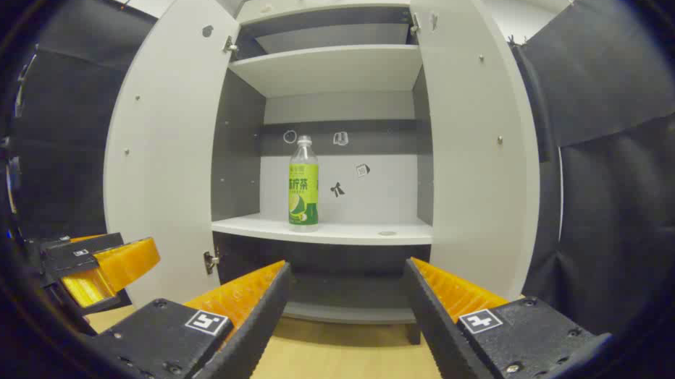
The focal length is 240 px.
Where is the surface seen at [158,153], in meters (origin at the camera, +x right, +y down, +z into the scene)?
(-0.308, -0.062, 0.305)

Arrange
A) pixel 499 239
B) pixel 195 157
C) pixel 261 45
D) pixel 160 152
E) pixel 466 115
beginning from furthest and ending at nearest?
pixel 261 45 > pixel 195 157 > pixel 160 152 > pixel 466 115 > pixel 499 239

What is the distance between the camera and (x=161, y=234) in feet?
1.050

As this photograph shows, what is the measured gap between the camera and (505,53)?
0.405ft

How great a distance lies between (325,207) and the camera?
717 millimetres

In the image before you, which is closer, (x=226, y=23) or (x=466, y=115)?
(x=466, y=115)

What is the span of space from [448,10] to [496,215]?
0.979 feet

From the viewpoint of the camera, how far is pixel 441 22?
231mm

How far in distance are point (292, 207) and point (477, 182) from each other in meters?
0.369

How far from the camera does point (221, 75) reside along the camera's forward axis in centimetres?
43.8

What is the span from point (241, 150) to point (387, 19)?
22.76 inches

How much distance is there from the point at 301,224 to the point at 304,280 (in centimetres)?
29.0

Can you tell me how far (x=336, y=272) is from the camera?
2.402 feet

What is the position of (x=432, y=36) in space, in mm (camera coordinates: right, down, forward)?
(165, -299, 294)

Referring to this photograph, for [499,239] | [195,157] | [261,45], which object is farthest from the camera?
[261,45]

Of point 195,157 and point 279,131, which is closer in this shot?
point 195,157

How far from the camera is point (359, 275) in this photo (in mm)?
706

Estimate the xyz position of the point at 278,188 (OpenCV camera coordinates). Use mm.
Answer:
(-191, -2, 733)

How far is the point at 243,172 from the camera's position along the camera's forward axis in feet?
2.062

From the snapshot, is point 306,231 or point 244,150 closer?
point 306,231

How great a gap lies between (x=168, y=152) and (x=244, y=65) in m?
0.317

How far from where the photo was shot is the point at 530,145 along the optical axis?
12.4 centimetres

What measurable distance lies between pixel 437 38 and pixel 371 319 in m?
0.636
